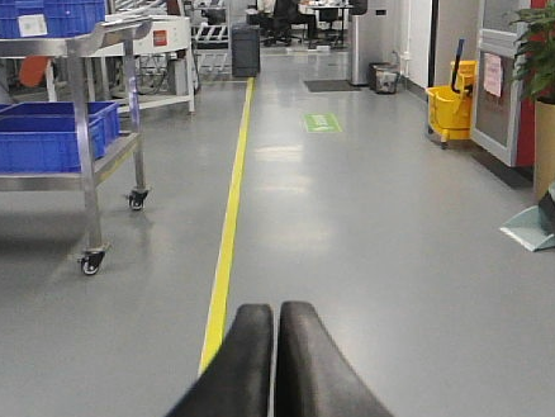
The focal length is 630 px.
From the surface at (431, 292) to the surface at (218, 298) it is 73 centimeters.
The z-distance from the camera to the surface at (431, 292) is 213 centimeters.
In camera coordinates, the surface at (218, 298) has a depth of 222 centimeters.
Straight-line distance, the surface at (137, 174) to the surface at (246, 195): 56 centimeters.
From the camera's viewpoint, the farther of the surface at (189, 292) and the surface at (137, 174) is the surface at (137, 174).
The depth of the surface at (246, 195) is 318 centimeters.
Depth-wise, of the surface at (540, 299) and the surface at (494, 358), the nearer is the surface at (494, 358).
